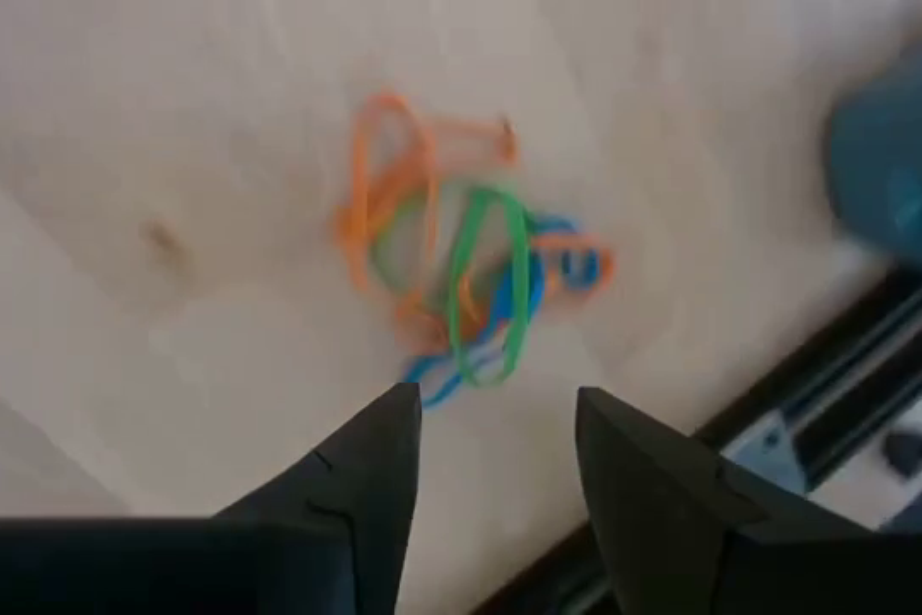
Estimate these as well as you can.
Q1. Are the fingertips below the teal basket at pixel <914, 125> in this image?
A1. Yes.

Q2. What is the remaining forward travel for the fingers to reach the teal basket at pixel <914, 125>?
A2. About 14 centimetres, forward only.

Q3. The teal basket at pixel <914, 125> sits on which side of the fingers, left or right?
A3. Right, as far as I can tell.

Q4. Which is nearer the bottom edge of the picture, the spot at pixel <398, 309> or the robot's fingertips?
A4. The robot's fingertips are nearer the bottom of the picture than the spot at pixel <398, 309>.

